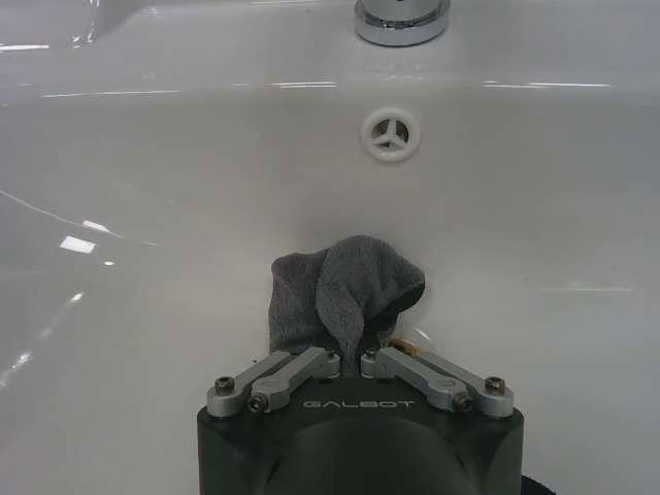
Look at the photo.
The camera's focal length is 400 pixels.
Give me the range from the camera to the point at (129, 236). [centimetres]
I'd estimate 25.3 cm.
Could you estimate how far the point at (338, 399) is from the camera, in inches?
Around 4.8 in.
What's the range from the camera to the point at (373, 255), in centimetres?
About 20.4 cm.
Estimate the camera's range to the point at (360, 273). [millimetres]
Estimated at 197 mm.
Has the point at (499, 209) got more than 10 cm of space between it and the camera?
yes
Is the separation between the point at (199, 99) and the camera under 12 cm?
no
